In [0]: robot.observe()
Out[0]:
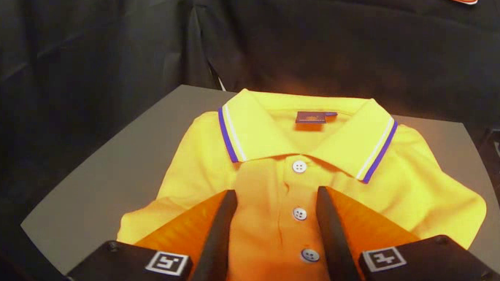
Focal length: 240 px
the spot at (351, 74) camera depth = 0.724 metres
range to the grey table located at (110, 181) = 0.240 metres
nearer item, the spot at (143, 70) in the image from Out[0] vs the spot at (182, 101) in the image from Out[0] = the spot at (182, 101) in the image from Out[0]
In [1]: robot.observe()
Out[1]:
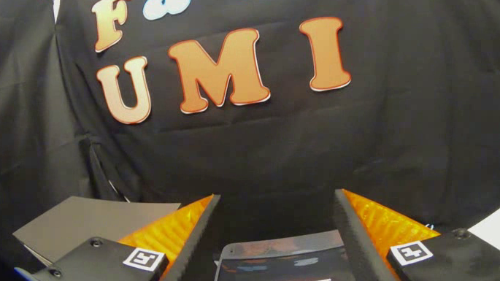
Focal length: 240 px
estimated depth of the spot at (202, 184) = 1.070 metres
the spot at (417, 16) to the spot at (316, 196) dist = 1.039 metres
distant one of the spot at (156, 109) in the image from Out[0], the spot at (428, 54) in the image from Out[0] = the spot at (428, 54) in the image from Out[0]
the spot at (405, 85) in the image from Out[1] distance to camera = 0.789 metres
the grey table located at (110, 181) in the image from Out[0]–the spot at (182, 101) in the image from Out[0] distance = 0.196 metres
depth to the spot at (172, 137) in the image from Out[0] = 0.300 metres
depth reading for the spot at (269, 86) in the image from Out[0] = 0.928 metres
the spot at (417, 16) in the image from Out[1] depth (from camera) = 0.673 metres
